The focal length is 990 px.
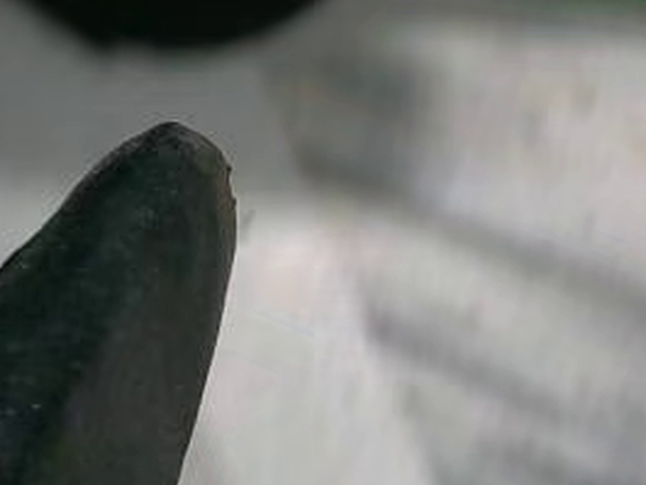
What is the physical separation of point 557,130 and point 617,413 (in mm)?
209

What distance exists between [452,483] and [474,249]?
0.531ft

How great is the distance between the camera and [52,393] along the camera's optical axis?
0.212 ft

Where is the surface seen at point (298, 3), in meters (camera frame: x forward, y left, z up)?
(0.735, 0.017, 0.180)

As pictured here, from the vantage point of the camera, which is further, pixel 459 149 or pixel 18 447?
pixel 459 149

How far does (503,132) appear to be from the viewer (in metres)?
0.71

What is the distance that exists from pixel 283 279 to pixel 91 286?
627 mm

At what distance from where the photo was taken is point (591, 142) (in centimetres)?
70.8

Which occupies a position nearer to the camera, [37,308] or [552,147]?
[37,308]

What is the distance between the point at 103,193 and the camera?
85 mm

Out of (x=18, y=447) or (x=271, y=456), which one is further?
(x=271, y=456)

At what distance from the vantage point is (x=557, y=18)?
0.73 meters

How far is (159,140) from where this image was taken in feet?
0.31

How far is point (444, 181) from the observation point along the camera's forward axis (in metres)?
0.71

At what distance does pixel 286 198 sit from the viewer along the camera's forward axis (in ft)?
2.34

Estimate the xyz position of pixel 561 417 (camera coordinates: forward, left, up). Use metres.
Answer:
(0.674, -0.167, -0.122)

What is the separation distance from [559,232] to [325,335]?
182mm

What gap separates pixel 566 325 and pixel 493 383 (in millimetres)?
67

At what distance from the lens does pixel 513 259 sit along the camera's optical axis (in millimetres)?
695

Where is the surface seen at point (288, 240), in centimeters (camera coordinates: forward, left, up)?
(70.5, 2.2, 0.3)

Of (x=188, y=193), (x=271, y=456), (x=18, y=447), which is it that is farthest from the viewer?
(x=271, y=456)

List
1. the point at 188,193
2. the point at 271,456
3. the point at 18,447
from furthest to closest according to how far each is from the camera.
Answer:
the point at 271,456 > the point at 188,193 > the point at 18,447

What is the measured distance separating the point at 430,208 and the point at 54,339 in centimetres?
64.5
